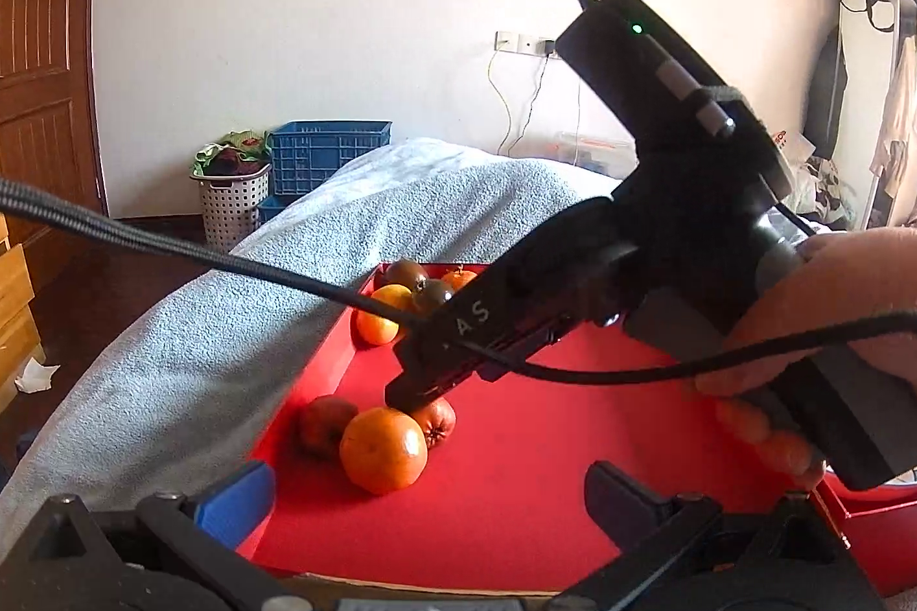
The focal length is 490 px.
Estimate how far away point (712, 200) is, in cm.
11.8
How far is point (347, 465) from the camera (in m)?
0.222
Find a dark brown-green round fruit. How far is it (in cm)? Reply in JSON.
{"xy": [405, 271], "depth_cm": 41.6}
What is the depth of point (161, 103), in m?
1.858
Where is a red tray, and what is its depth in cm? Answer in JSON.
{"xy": [495, 517], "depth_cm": 21.6}
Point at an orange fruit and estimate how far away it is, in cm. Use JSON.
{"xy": [383, 453], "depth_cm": 21.5}
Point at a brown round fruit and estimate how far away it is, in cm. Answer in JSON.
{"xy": [326, 417], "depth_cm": 24.0}
